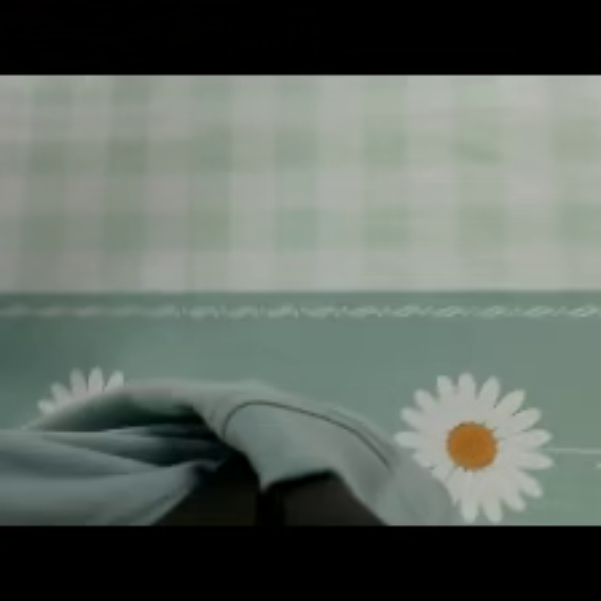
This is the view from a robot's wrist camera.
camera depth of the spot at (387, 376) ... 52 cm
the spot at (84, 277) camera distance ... 57 cm
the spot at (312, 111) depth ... 58 cm
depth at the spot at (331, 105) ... 58 cm
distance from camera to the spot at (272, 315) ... 54 cm
